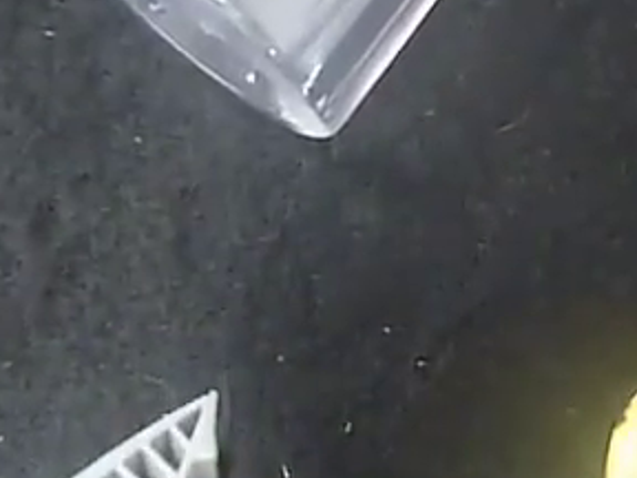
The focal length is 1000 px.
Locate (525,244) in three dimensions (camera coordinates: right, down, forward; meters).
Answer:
(0.031, 0.001, 0.151)

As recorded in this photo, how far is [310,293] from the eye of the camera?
150 mm

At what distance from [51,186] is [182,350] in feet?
0.104

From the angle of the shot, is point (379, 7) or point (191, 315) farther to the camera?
point (191, 315)

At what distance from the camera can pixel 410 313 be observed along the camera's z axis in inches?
5.89

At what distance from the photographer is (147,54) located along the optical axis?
0.155 m

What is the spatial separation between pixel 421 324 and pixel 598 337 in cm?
2.6

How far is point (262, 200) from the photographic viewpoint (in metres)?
0.152

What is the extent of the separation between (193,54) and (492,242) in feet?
0.170

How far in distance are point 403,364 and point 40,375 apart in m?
0.054

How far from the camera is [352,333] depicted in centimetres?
14.9

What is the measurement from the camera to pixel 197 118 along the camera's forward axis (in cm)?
15.4

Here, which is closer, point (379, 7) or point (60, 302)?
point (379, 7)

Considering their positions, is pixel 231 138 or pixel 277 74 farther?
pixel 231 138

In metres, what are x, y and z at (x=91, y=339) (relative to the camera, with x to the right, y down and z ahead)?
(-0.034, 0.015, 0.149)

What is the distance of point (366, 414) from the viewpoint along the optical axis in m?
0.148

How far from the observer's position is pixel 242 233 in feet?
0.497

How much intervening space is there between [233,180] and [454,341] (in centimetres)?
4.1

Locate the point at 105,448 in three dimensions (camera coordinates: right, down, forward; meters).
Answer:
(-0.031, 0.031, 0.147)

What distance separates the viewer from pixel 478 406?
14.8 cm
